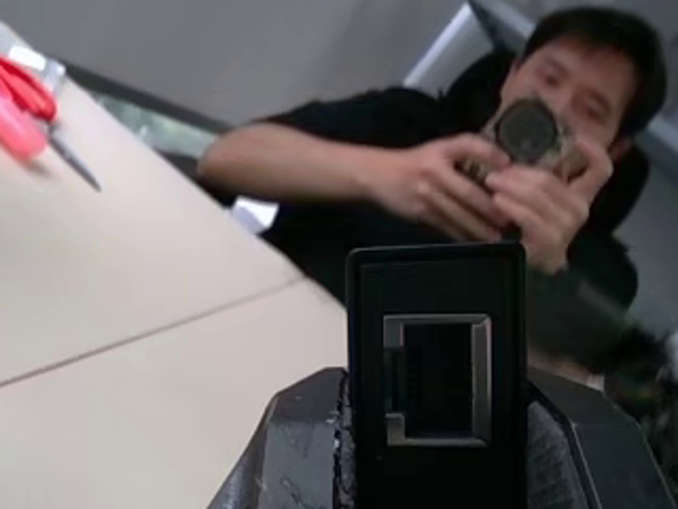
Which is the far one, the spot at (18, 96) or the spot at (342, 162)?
spot at (342, 162)

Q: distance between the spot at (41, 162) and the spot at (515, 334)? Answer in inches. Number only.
21.6

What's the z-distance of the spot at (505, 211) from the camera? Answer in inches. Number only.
28.8

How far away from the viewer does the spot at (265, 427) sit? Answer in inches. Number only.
3.1

